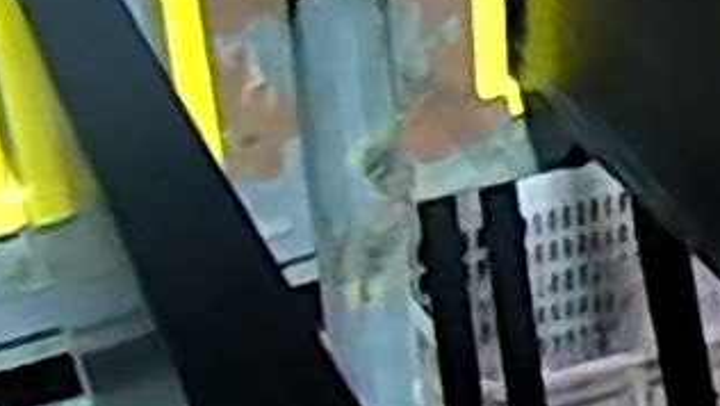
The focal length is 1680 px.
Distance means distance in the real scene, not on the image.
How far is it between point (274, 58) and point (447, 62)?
67mm

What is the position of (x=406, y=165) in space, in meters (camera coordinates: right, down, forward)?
(0.018, -0.014, 0.632)

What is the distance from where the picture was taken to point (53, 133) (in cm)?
58.9

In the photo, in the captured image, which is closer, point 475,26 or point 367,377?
point 475,26

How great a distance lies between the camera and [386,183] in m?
0.632

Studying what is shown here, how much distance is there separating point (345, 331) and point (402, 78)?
5.11 inches

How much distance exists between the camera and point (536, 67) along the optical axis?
0.621m

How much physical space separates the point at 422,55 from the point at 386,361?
0.152 m

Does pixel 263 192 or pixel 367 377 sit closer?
pixel 263 192

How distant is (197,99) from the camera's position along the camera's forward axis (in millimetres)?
593

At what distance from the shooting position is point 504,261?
124.9 centimetres

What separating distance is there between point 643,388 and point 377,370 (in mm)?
788

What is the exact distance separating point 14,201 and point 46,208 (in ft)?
0.037

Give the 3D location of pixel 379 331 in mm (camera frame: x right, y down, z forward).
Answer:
(8, 54, 698)

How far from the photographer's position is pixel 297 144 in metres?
0.609

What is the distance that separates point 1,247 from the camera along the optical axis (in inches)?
23.48

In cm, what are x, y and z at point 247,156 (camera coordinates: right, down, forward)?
(-4.0, -1.7, 60.9)

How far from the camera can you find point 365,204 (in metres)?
0.639

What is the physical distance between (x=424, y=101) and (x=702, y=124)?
10.5 centimetres

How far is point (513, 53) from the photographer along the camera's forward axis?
24.44 inches
